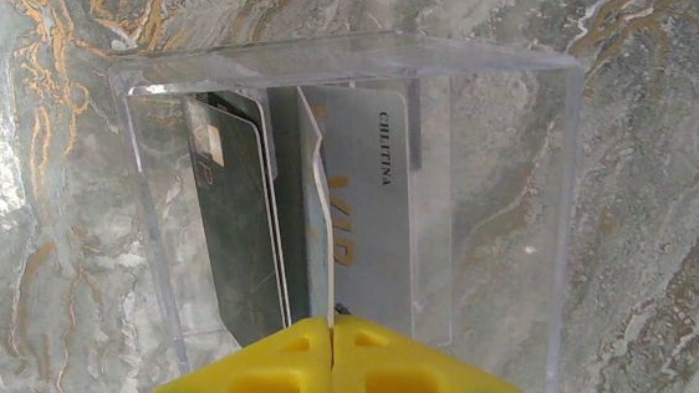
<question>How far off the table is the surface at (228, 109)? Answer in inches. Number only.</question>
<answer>1.5</answer>
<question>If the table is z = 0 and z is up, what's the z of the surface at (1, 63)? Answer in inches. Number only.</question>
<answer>0.0</answer>
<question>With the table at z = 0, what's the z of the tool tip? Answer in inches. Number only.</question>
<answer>3.2</answer>
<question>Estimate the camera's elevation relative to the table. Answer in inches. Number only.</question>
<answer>6.2</answer>
